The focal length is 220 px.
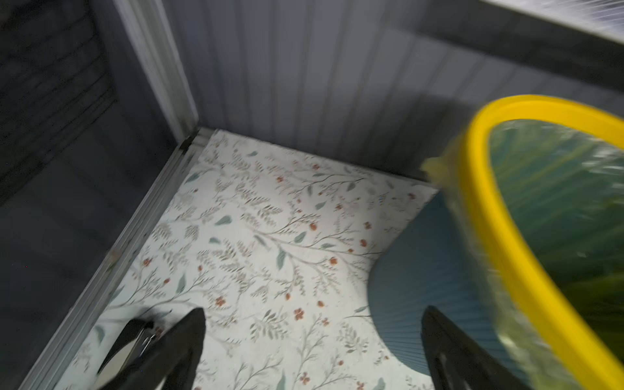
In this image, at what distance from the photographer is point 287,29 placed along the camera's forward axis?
361 mm

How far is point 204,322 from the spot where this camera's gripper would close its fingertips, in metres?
0.047

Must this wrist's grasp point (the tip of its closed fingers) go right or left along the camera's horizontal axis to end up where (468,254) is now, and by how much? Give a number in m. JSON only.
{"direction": "right", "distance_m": 0.104}

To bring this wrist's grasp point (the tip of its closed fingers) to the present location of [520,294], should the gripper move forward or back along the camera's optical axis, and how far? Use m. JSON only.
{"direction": "forward", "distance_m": 0.021}

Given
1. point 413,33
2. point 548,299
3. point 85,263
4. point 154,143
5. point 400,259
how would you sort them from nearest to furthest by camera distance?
point 548,299 < point 400,259 < point 413,33 < point 85,263 < point 154,143

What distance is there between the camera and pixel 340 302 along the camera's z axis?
380 mm

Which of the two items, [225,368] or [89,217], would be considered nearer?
[225,368]

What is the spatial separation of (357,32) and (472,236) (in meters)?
0.339

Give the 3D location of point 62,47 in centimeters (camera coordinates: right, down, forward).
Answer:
(-30.9, -17.0, 27.0)

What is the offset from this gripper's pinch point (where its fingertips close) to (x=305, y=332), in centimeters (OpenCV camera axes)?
(-0.9, 15.4, 25.5)

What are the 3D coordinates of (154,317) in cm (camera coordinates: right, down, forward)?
(-23.6, 17.1, 32.8)

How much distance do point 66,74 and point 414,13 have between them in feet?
1.565

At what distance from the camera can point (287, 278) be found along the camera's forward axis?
1.268 ft

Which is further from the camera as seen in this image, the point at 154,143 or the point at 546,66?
the point at 154,143

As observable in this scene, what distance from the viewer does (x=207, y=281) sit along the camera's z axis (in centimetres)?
36.4

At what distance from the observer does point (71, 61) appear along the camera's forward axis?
0.929ft

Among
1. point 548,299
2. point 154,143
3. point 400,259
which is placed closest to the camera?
point 548,299

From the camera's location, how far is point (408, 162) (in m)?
0.543

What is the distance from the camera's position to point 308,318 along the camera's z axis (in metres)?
0.360

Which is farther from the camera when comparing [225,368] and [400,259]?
[225,368]

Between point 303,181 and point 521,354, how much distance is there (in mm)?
417

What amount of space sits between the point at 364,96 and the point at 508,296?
0.387 m

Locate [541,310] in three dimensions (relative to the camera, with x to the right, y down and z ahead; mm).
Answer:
(114, 54, 109)

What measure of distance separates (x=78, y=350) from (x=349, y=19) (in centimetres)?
58.5

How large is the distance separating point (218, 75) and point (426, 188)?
0.529 m

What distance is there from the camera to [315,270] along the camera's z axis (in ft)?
1.316

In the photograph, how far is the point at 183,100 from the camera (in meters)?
0.491
